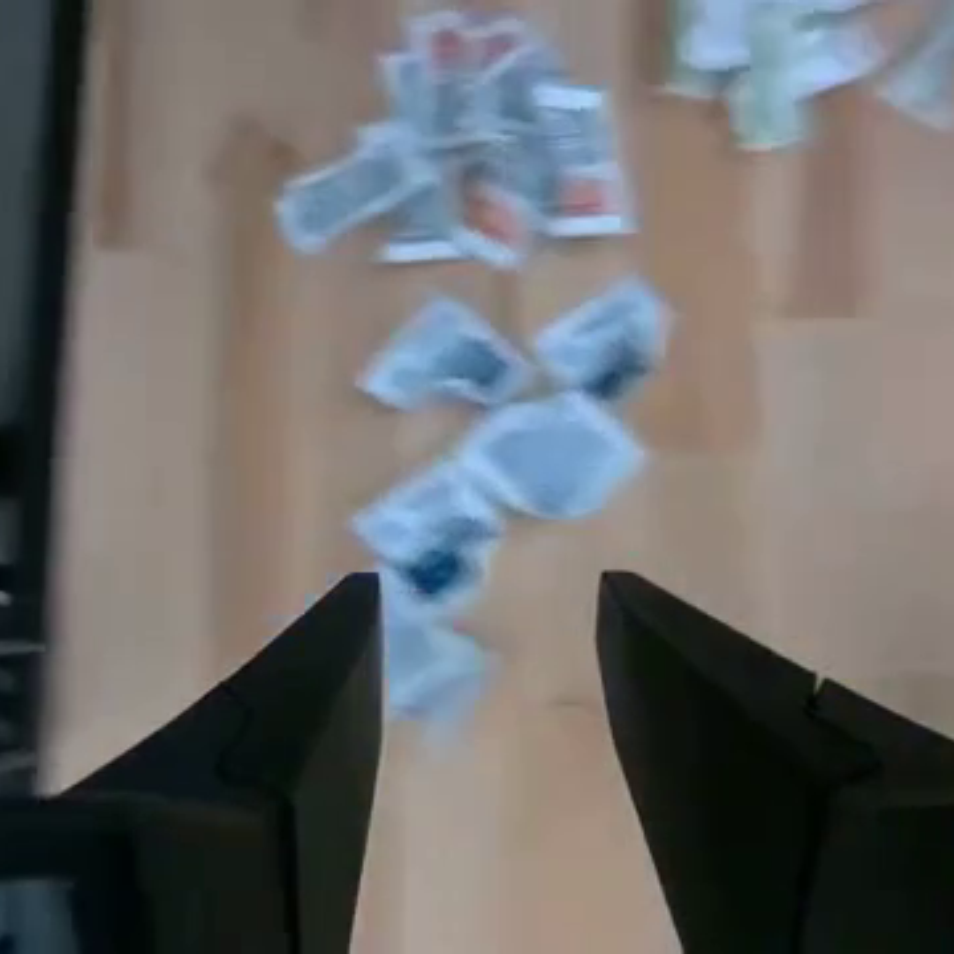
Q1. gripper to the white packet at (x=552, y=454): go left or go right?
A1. Right.

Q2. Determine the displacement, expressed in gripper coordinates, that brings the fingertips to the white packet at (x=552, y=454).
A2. Right by 0.035 meters / down by 0.050 meters / forward by 0.205 meters.

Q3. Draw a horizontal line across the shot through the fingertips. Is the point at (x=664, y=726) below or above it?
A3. Below.

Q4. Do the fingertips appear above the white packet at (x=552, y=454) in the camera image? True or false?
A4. False.

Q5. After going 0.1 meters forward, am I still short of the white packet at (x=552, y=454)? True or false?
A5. True.

